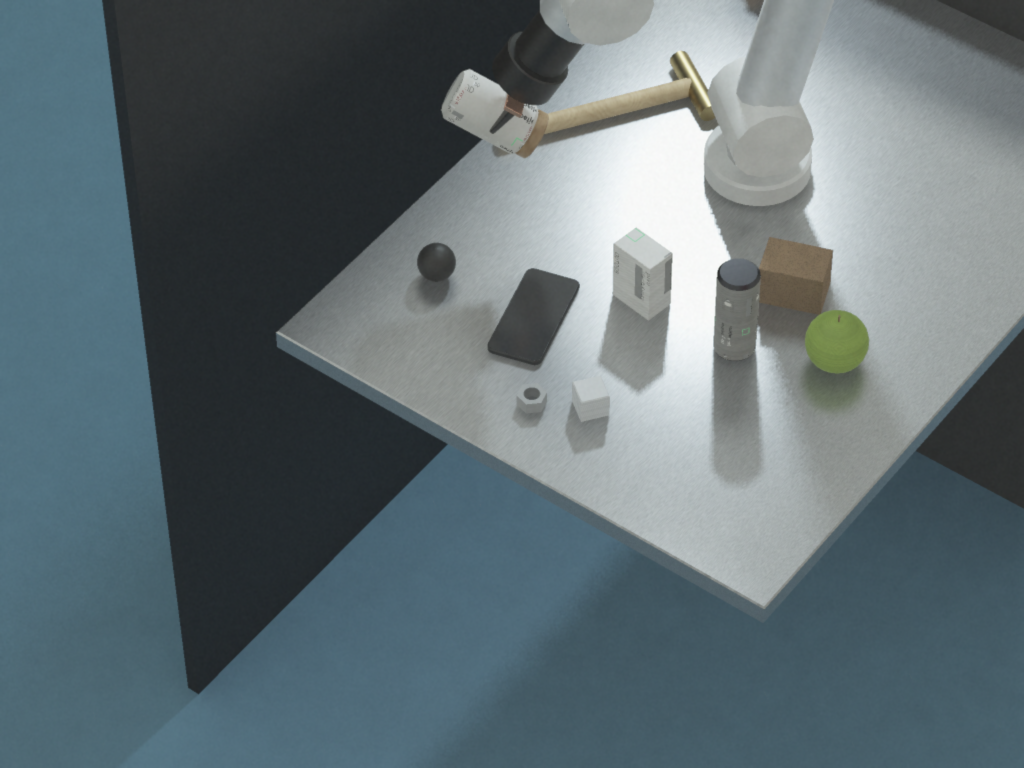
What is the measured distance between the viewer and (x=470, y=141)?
5.078 m

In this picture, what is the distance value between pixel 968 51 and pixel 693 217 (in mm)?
481

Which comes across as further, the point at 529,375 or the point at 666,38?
the point at 666,38

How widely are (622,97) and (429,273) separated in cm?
39.9

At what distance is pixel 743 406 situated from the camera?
4.336m

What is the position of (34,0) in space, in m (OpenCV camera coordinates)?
(-0.818, -0.657, 6.151)

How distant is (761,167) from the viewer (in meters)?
4.518

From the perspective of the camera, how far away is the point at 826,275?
4409mm

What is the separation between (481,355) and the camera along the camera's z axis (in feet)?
14.418

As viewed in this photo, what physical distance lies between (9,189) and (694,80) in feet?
5.187

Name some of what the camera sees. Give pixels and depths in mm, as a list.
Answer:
- jar (483, 110): 4373 mm
- block (590, 398): 4298 mm

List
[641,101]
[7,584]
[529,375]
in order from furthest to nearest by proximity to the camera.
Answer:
[7,584] → [641,101] → [529,375]

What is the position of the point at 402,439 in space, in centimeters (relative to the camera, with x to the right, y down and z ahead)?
(-16.3, 8.3, 534.1)

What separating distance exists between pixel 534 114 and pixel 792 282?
1.238 ft

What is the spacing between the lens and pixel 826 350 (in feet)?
14.184

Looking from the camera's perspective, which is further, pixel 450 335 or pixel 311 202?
pixel 311 202

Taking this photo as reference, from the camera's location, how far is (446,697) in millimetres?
5163

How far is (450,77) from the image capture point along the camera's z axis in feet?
16.206
